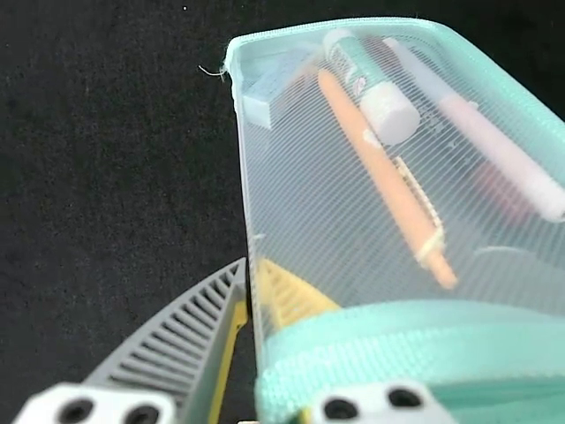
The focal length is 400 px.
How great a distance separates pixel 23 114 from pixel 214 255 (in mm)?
155

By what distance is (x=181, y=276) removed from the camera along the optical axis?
0.872 feet

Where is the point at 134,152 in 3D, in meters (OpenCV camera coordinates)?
(-0.095, -0.037, 0.258)

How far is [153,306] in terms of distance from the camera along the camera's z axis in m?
0.270

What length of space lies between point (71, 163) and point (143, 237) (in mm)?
66

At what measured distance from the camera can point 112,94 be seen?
25.4cm

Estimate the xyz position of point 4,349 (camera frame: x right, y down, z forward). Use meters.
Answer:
(-0.197, 0.099, 0.283)

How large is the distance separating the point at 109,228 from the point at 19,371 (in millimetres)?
128

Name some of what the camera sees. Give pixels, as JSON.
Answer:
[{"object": "orange pen", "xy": [380, 176]}, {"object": "pale eraser", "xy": [269, 93]}, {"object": "mesh", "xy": [335, 221]}, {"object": "glue stick", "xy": [371, 80]}, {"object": "white pen", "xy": [503, 149]}]

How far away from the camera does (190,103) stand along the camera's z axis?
9.89 inches

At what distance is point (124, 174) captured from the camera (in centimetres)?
26.0

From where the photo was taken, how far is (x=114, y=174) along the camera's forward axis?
26.0 centimetres

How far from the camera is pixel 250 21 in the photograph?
0.244 m

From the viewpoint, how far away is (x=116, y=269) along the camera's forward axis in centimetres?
26.8
